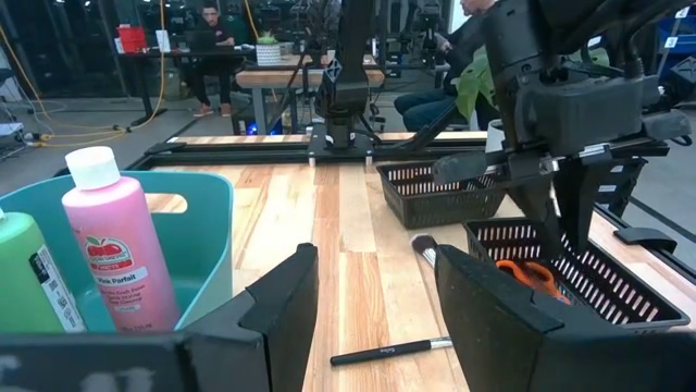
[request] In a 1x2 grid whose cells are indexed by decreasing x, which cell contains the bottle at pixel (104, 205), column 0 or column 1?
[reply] Column 1
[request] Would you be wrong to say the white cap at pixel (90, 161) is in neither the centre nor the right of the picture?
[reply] No
